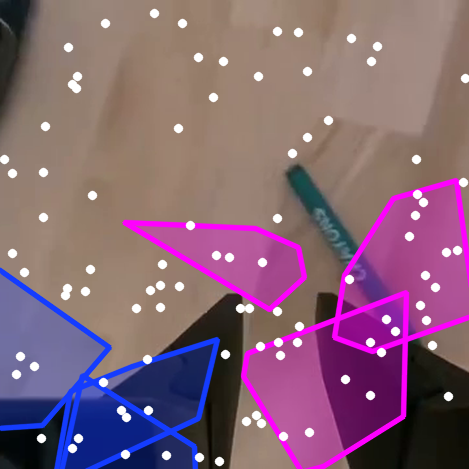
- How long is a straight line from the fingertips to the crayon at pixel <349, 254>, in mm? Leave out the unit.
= 59
